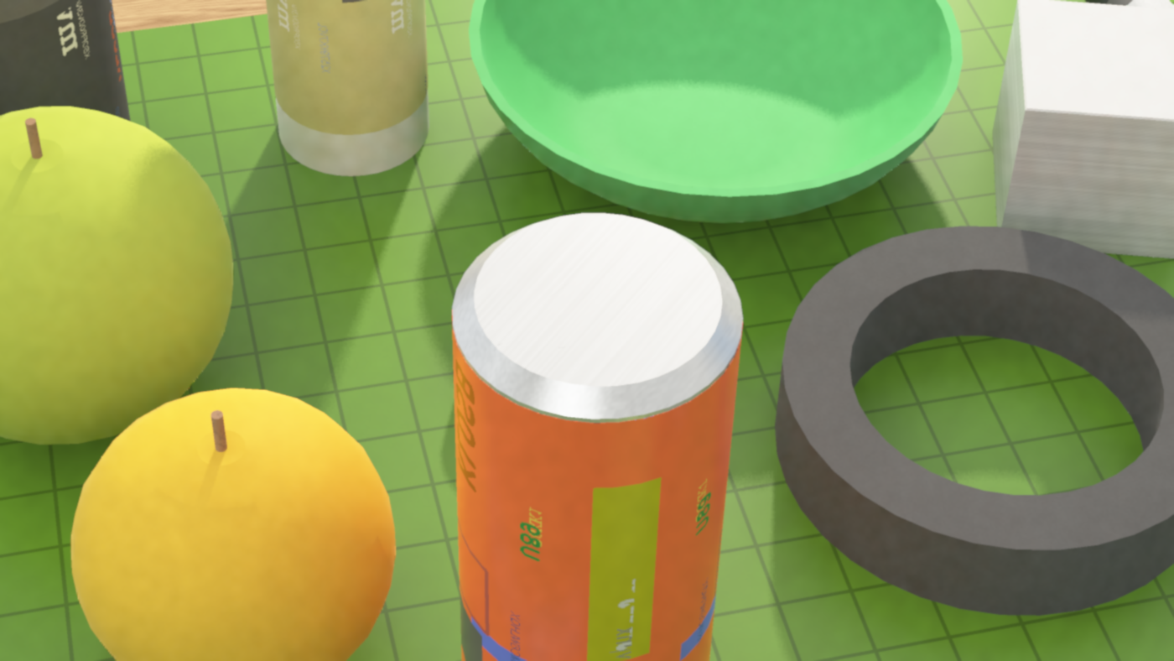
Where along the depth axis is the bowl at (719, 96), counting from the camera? 0.659 metres.
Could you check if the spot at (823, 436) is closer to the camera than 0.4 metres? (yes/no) No.
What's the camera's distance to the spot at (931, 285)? 0.581 metres.
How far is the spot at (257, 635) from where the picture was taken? 0.470 metres.
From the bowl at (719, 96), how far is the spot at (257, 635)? 0.253 metres.
